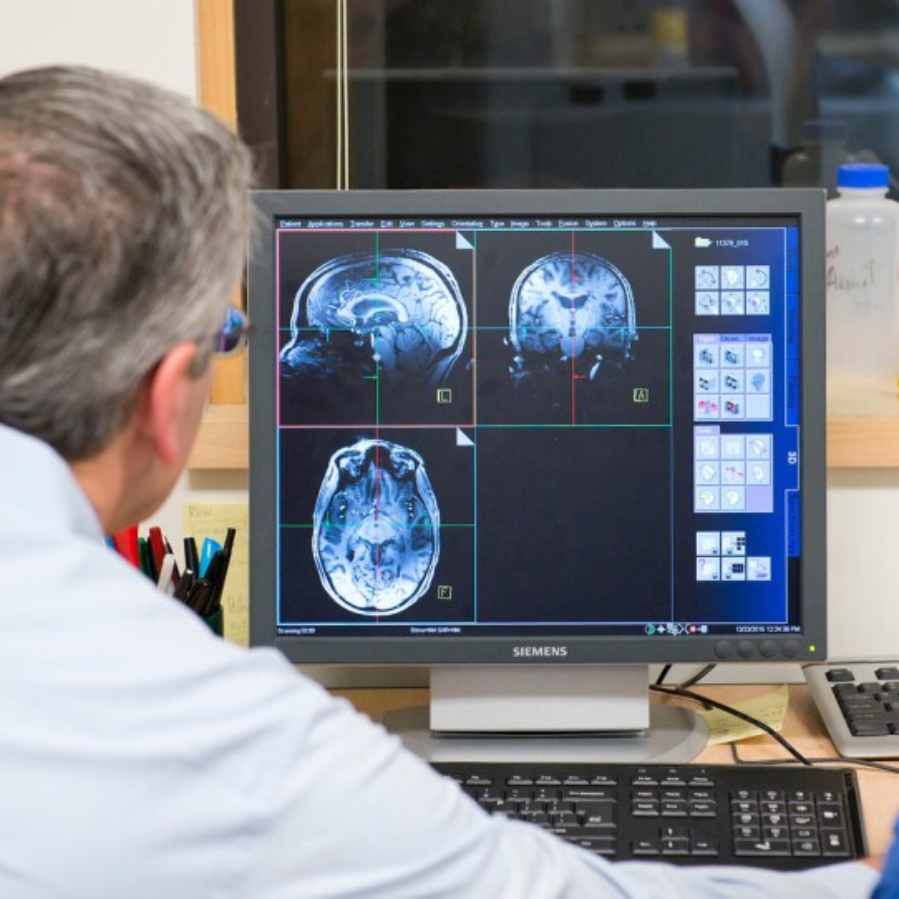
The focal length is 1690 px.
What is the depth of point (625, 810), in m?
1.44
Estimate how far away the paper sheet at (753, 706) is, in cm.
171.8
